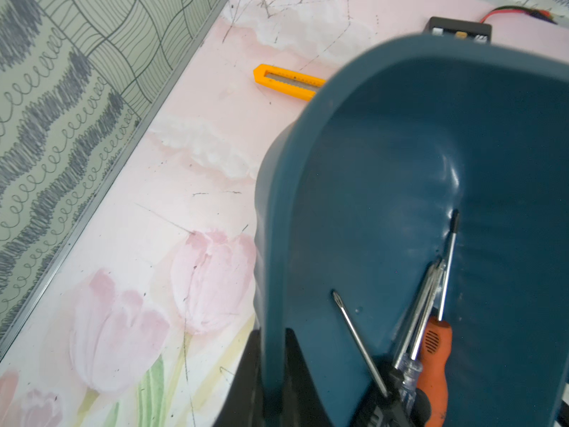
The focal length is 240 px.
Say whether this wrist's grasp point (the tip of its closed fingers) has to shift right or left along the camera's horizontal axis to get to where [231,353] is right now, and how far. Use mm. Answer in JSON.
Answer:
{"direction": "left", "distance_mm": 47}

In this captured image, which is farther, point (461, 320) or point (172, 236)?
point (172, 236)

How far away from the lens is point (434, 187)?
158mm

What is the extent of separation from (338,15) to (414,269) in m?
0.31

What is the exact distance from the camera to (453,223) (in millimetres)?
165

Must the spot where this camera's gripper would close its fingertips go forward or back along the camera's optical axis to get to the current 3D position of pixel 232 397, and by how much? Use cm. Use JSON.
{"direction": "back", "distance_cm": 3.3}

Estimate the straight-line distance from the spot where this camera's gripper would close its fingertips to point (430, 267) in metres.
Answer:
0.13

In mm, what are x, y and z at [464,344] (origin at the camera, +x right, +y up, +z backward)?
(123, -84, -173)

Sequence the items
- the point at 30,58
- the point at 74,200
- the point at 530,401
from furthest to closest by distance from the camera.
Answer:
the point at 74,200, the point at 30,58, the point at 530,401

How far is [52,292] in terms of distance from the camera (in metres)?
0.25

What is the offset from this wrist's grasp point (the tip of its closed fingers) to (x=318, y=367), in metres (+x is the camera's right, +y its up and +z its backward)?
(0.026, -0.043, -0.059)

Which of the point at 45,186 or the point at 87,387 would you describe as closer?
the point at 87,387

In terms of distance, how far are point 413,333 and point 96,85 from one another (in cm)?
37.8

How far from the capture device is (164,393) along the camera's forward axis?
0.740 ft

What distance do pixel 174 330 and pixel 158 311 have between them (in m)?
0.02

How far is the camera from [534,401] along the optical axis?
0.15 m

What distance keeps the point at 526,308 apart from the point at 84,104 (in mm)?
412

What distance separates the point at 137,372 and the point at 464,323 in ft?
0.93

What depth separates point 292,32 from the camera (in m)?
0.31

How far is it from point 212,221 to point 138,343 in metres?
0.14

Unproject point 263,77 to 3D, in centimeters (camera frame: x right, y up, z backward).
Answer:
(-2.6, 15.2, -28.2)

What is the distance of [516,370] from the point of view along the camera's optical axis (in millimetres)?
153

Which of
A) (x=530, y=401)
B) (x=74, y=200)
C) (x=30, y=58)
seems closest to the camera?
(x=530, y=401)

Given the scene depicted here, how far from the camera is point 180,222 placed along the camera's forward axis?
259 mm

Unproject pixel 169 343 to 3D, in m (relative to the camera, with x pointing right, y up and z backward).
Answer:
(-0.115, -0.121, -0.234)

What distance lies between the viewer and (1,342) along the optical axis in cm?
26.0

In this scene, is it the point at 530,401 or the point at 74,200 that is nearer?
the point at 530,401
